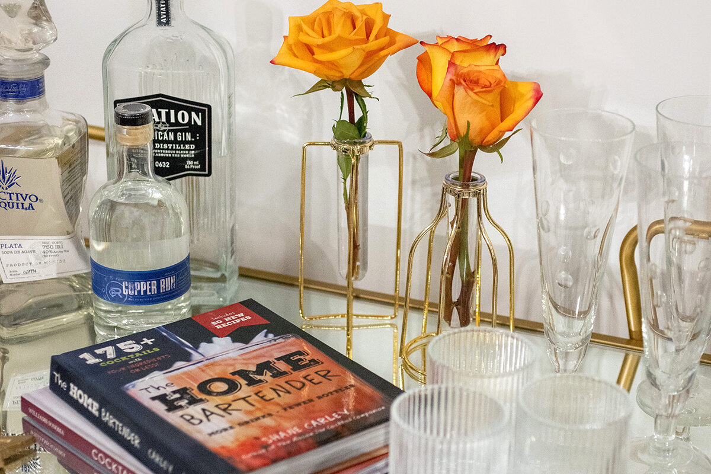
Which is more close to camera, the gold cage vase holder at 352,237 or the frosted ribbed tumbler at 482,362? Answer in JSON. Answer: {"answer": "frosted ribbed tumbler"}
please estimate depth for the glass bottle vase at 462,250
In meters, please. Answer in JSON. Answer: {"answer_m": 0.792}
What is the distance between the tall stemmed glass at 576,217 and the clear glass bottle at 138,237, measured point to point, in meters? Answer in JSON. Answer: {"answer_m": 0.287}
Estimate depth: the tall stemmed glass at 576,217. In meters, please. Answer in JSON. Answer: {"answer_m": 0.720}
How far back from the lens is the green rose stem at 355,198, in meters? Answer in JSON. Answer: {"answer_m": 0.817}
